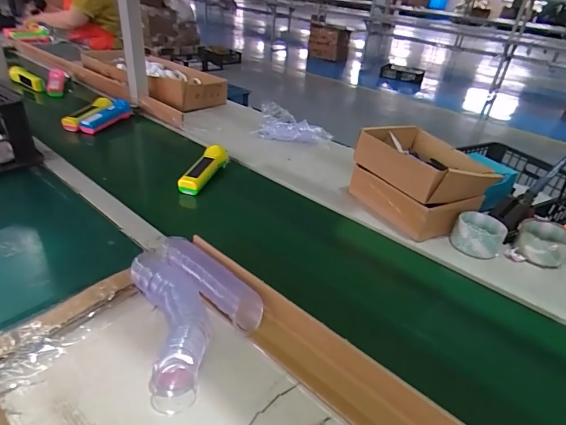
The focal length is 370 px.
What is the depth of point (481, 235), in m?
0.660
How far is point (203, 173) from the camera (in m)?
0.778
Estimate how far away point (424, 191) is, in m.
0.698
